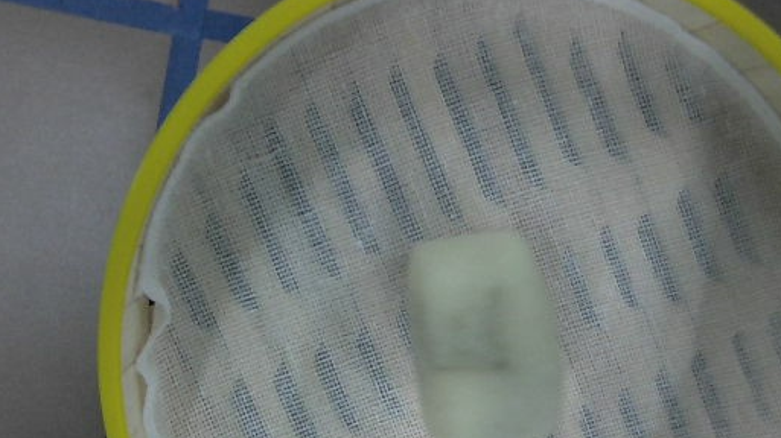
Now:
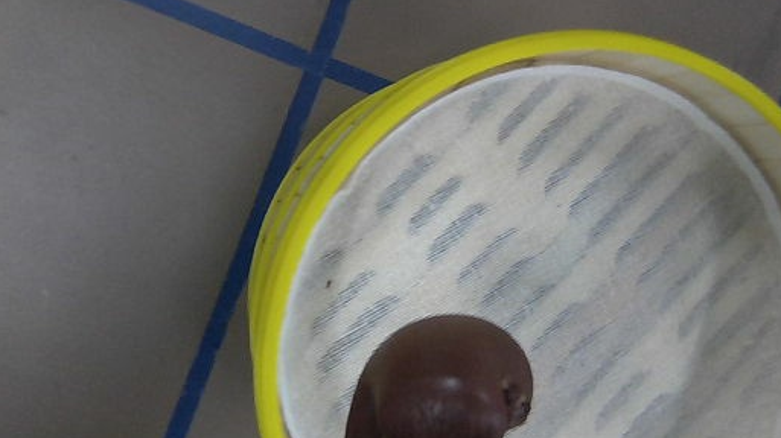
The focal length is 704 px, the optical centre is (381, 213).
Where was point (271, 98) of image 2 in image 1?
[135, 82]
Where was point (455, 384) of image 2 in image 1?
moved
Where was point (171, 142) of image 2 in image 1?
[10, 168]
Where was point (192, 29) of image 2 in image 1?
[8, 6]
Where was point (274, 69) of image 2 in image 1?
[131, 40]
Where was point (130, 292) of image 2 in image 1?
out of view
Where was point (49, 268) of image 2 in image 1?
out of view
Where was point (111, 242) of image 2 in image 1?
out of view
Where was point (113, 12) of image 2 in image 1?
out of view
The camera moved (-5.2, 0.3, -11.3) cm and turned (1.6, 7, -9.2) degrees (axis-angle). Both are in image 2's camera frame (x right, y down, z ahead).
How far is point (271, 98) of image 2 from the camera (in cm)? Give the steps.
Match in image 1: (135, 82)
Lens distortion: small
Without the rotation = (135, 82) rotated by (-1.6, -7, 9.2) degrees = (60, 50)
Disparity in x = 60 - 271 = -211 px
Pixels from centre = 60 - 381 = -321 px
Depth = (focal length · move right - pixels from centre · move ahead) / disparity = (704 · (-5.2) - (-321) · (-11.3)) / (-211) = (-3660.8 - 3627.3) / (-211) = -7288.1 / (-211) = 34.5 cm
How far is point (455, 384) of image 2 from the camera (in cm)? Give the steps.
Match in image 1: it moved, so can't triangulate
Depth by eye ≈ 14.2 cm
